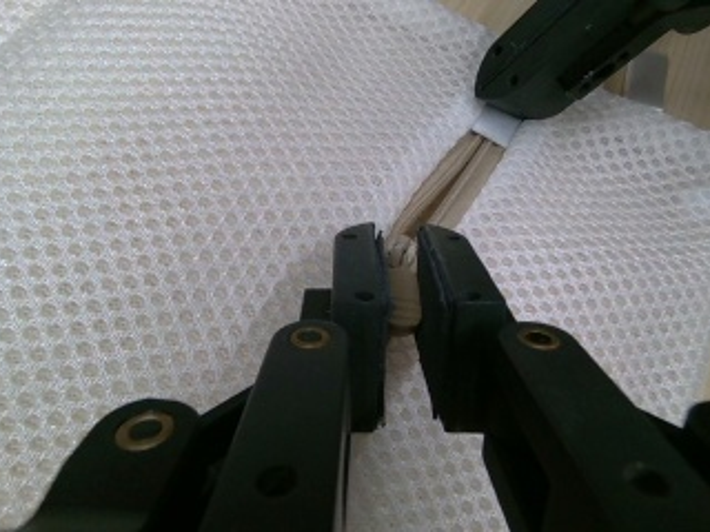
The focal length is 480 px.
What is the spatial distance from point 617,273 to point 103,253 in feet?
0.425

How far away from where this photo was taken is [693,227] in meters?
0.135

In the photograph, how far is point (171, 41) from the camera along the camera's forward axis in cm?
13.1

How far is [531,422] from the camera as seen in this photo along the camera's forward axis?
0.053 metres

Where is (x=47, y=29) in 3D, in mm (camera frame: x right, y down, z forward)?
(-79, -61, 125)

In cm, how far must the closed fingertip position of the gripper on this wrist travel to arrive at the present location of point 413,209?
2.4

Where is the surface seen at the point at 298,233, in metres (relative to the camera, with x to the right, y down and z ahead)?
(-0.014, -0.008, 0.121)

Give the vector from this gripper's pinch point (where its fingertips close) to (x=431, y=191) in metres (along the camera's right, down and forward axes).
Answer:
(0.009, -0.022, 0.019)

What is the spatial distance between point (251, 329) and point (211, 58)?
7.5 centimetres

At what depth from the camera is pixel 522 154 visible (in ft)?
0.454

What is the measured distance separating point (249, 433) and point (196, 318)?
0.219 ft

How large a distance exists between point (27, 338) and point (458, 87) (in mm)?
128

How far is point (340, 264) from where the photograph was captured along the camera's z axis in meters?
0.082

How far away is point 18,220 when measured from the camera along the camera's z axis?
0.110 meters

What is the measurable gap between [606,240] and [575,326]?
28mm

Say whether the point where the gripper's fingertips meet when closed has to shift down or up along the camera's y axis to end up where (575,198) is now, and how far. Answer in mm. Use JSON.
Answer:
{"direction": "up", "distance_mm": 21}

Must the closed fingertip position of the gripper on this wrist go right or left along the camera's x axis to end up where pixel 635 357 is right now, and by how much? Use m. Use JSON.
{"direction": "right", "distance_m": 0.060}

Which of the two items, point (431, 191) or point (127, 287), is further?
point (431, 191)

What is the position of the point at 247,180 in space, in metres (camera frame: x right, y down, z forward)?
(-0.027, -0.022, 0.122)

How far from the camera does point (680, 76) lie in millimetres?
162

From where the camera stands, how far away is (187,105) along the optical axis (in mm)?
125

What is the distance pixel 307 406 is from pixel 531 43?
0.112 meters

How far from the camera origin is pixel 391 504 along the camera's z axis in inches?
4.10

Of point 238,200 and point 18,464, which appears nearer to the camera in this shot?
point 18,464

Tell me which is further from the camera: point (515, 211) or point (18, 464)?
point (515, 211)
